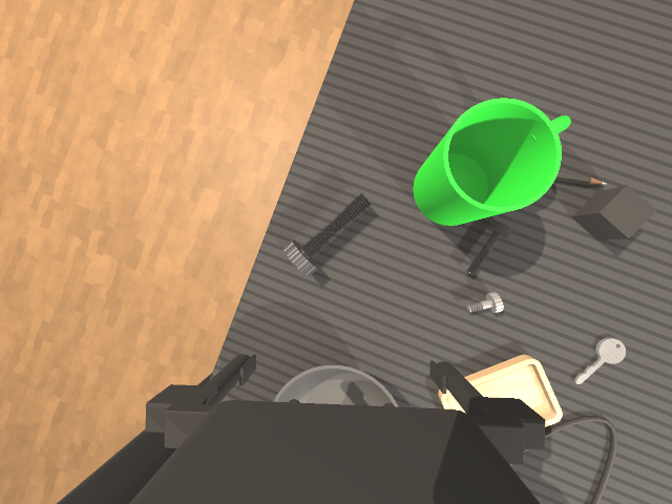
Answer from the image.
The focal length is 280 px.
Pixel (154, 305) is further than the bolt seen at (320, 239) by how much?
=> approx. 84.7 centimetres
Pixel (209, 9) is further than the tray seen at (513, 383) by how much?
=> approx. 82.1 centimetres
How far away does the mug seen at (490, 163) sit from the point where this was shot?
=> approx. 26.1 centimetres
How far into the scene is the pencil seen at (578, 179), counting from the camera?
=> approx. 26.8 centimetres
Has pixel (628, 402) got more than 60 centimetres of space between it and the camera?
=> no
Depth of the block seen at (614, 213) from the viewer?
=> approx. 24.2 centimetres
Which is farther out, pixel (655, 446) or pixel (15, 458)?
=> pixel (15, 458)
